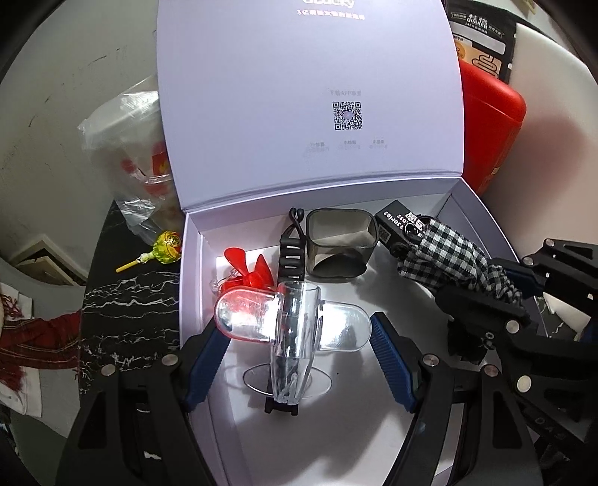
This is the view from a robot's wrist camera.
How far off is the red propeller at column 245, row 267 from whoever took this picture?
145 mm.
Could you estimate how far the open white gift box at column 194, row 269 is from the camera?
129 mm.
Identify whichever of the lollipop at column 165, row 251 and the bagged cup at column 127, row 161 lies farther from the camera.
The lollipop.
